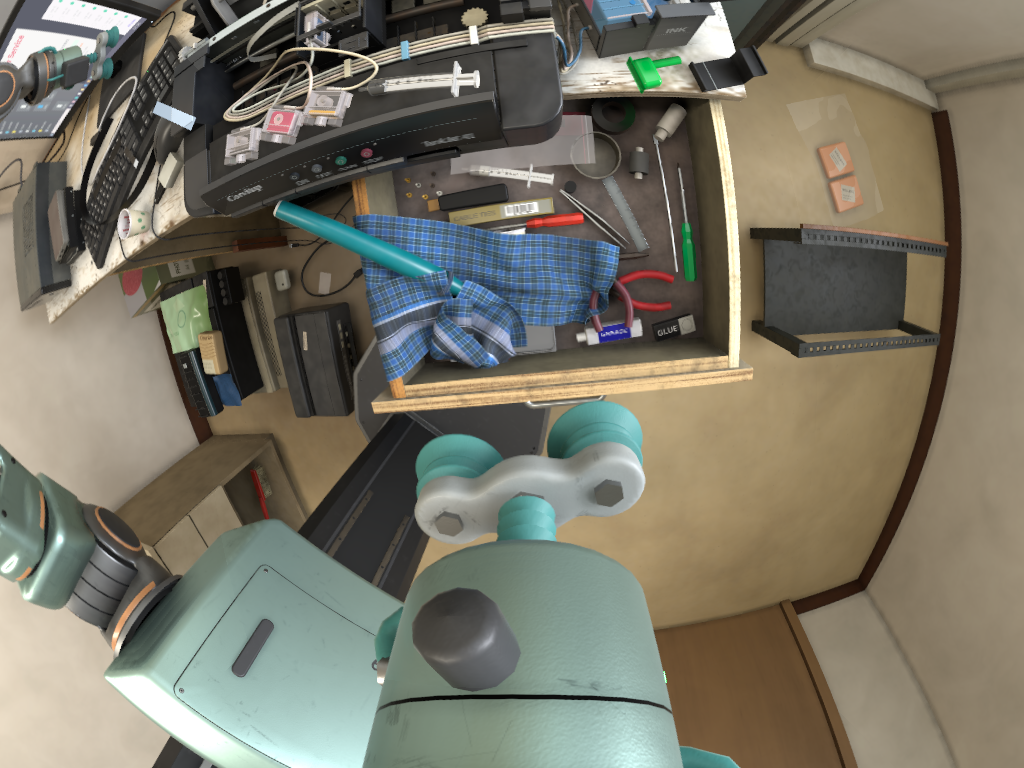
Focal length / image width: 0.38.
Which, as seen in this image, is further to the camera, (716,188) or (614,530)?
(614,530)

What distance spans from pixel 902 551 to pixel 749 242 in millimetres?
1855

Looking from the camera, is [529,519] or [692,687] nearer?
[529,519]

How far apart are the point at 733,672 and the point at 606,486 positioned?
2.080 metres

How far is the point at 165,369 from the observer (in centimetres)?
124.8

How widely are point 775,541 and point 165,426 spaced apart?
2803mm

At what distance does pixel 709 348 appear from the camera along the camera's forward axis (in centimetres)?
46.8

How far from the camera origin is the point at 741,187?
3.090 ft

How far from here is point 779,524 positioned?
1.362 metres

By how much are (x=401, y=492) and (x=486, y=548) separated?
78.7 centimetres

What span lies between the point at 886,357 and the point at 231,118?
199.0 cm

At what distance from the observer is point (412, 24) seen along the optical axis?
0.280 meters

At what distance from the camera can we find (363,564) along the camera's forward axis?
1.924 feet

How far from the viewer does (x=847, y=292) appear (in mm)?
917

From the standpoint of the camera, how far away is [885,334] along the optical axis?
1016 mm

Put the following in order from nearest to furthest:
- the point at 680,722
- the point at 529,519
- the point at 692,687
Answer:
1. the point at 529,519
2. the point at 680,722
3. the point at 692,687

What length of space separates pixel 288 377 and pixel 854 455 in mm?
2261

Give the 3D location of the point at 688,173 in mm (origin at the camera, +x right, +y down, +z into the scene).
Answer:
(241, -287, 438)

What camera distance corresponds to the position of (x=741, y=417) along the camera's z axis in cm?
120.8

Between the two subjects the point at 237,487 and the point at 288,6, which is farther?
the point at 237,487

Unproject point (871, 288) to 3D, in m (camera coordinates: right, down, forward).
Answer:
(1.231, -0.327, 0.894)

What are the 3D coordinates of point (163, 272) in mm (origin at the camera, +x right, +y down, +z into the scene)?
(-1236, -396, 942)

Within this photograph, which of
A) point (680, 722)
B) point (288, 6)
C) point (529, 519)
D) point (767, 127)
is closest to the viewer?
point (529, 519)
